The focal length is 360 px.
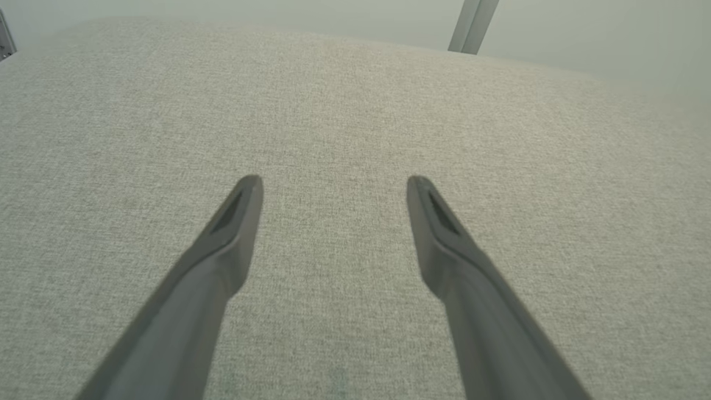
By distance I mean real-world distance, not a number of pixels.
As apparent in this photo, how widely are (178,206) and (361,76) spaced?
208 mm

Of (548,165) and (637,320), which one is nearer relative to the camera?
(637,320)

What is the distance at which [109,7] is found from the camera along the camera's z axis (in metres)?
0.609

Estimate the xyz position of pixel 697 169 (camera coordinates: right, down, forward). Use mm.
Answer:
(294, -26, 324)

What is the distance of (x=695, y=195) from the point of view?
0.962 feet

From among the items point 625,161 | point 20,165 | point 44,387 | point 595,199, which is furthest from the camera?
point 625,161

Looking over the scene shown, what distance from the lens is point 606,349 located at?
190 mm

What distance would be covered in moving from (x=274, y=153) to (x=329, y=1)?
55.1 cm

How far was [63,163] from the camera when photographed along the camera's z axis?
0.636 feet

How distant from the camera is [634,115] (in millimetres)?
376

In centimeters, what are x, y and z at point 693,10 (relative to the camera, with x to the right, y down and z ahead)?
(71.1, -39.6, 75.4)

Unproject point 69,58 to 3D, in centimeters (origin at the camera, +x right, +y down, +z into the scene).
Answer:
(-24.2, -11.9, 27.4)

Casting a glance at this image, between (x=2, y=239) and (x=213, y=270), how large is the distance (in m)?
0.162

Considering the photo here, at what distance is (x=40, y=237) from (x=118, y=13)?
2.170 feet

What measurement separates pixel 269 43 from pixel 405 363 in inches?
12.16

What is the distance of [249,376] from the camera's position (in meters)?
0.150

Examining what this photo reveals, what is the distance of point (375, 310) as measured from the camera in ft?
0.585

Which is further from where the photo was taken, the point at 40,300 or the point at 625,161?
the point at 625,161

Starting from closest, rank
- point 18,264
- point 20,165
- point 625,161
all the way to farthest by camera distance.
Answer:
1. point 18,264
2. point 20,165
3. point 625,161

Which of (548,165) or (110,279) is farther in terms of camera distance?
(548,165)

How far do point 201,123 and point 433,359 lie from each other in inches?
7.85

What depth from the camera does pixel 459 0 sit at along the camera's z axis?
2.253 ft

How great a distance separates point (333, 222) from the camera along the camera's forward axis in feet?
0.669
